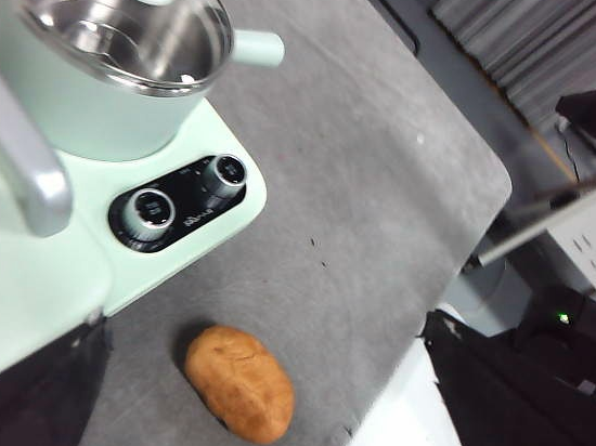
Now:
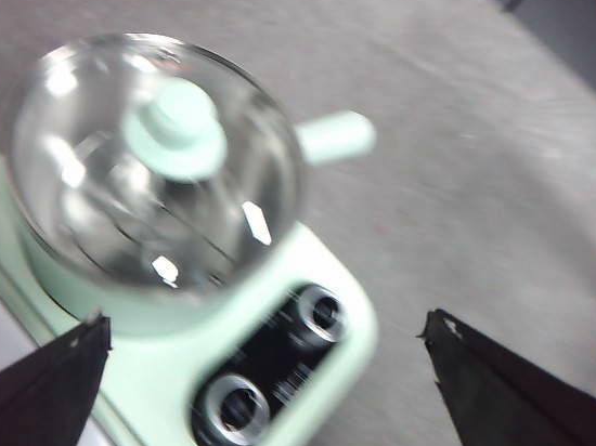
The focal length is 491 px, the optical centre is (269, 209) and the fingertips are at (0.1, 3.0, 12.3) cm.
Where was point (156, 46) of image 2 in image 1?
out of view
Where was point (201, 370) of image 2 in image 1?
[122, 188]
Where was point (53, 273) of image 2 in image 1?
[18, 54]
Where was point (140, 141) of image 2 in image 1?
out of view
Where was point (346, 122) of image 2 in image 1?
[265, 38]
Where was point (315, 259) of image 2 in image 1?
[227, 142]
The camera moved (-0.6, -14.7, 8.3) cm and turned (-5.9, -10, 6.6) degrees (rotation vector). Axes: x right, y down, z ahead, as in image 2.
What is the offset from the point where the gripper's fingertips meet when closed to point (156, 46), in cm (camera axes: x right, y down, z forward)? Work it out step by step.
Match in image 1: out of view, so can't triangulate
Depth by eye ≈ 29.6 cm
Right of the camera = (x - centre x) × depth / focal length = (156 - 269) × 29.6 / 491 = -6.8 cm
Down from the camera = (y - centre y) × depth / focal length = (46 - 209) × 29.6 / 491 = -9.8 cm
Offset = (right, down, depth) - fingertips = (-6.8, -9.8, 29.6) - (0.1, 3.0, 12.3) = (-6.9, -12.8, 17.3) cm
Between the fingers? no
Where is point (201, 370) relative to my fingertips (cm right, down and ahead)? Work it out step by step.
Match in image 1: (122, 188)
Lens distortion: small
Without the rotation = (122, 188) rotated by (5.9, 10, -6.6) degrees = (206, 150)
Shift in y = 150 - 370 = -220 px
Pixels from centre = 150 - 209 = -59 px
Depth = (focal length × move down - pixels from centre × move ahead) / shift = (491 × (-14.7) - (-59) × 8.3) / (-220) = (-7217.7 - (-489.7)) / (-220) = -6728 / (-220) = 30.6 cm
Right of the camera = (x - centre x) × depth / focal length = (201 - 269) × 30.6 / 491 = -4.2 cm
Down from the camera = (y - centre y) × depth / focal length = (370 - 209) × 30.6 / 491 = 10.0 cm
Offset = (right, down, depth) - fingertips = (-4.2, 10.0, 30.6) - (0.1, 3.0, 12.3) = (-4.3, 7.0, 18.3) cm
Between the fingers? no
